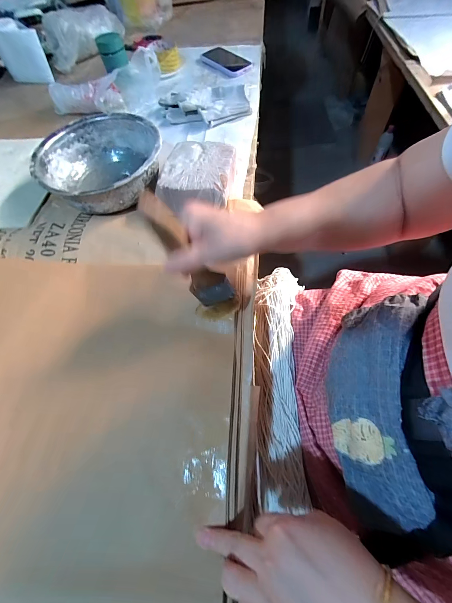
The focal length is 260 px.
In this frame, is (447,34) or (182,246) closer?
(182,246)

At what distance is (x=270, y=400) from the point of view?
1.366 ft

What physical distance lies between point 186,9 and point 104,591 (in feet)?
5.533

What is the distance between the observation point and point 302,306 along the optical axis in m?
0.459

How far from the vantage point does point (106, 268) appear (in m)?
0.392

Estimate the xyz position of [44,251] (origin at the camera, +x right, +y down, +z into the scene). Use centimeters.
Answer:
(-30.8, -8.4, 43.8)

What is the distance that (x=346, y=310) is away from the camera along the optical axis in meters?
0.390

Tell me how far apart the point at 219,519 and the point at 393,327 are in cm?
26.1

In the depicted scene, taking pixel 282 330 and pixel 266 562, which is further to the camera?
pixel 282 330

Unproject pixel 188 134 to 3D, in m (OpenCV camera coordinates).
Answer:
(-0.087, -0.382, 0.591)

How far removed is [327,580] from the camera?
0.587ft

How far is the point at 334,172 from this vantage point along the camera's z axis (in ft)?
5.269

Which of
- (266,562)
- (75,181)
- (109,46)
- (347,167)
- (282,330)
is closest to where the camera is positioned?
(266,562)

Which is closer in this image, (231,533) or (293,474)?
(231,533)

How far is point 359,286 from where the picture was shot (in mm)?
418

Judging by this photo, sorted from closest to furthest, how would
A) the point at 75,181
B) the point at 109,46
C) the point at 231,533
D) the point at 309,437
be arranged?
the point at 231,533
the point at 309,437
the point at 75,181
the point at 109,46

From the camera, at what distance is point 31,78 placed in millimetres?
775

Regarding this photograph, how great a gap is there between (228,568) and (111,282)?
0.337 meters

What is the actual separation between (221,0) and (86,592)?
1648mm

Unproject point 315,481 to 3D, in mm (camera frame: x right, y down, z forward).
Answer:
(113, 226, 325)

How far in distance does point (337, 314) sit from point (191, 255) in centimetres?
25.2

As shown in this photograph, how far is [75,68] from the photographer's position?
0.794 metres

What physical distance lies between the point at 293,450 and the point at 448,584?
0.594 feet
